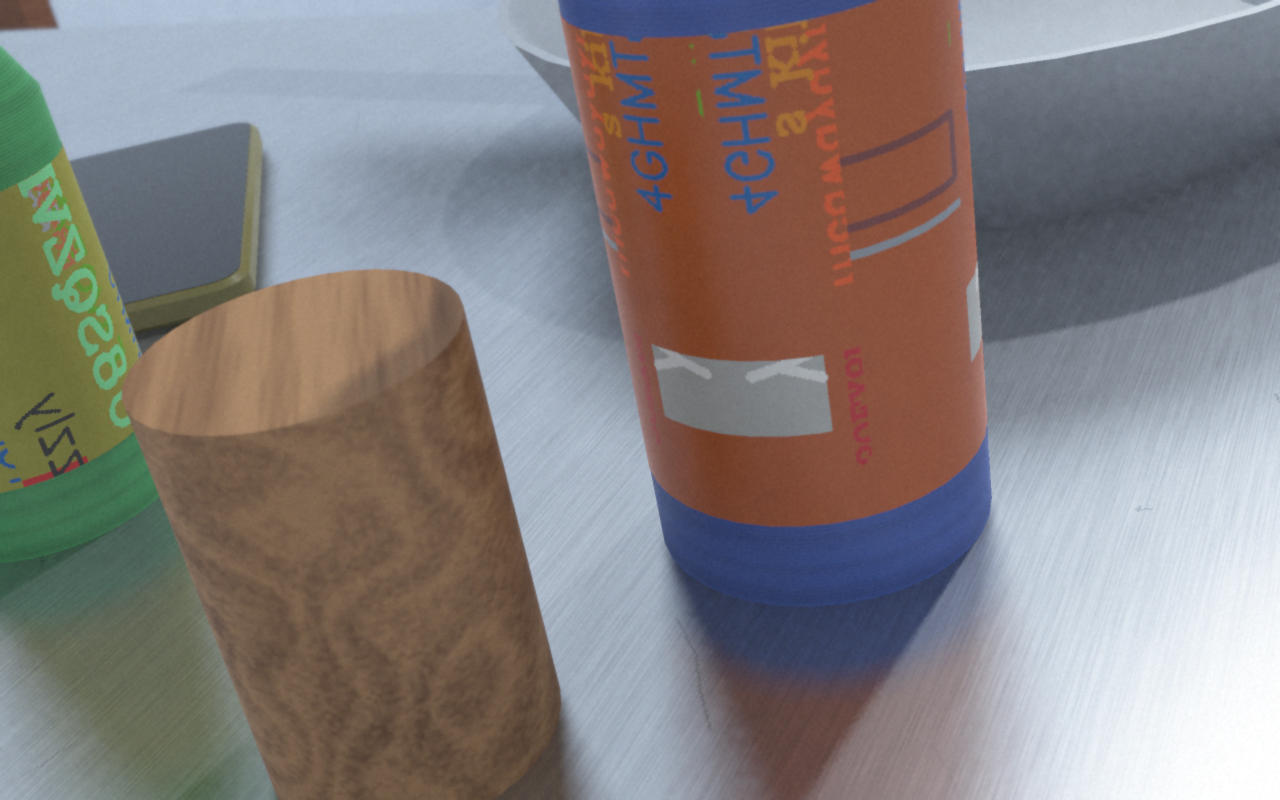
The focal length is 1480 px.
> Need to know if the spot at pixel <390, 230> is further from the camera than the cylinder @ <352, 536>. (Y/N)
Y
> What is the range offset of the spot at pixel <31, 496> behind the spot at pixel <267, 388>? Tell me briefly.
9.5 cm farther.
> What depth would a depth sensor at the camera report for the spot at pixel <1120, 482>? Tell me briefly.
About 24.0 cm.
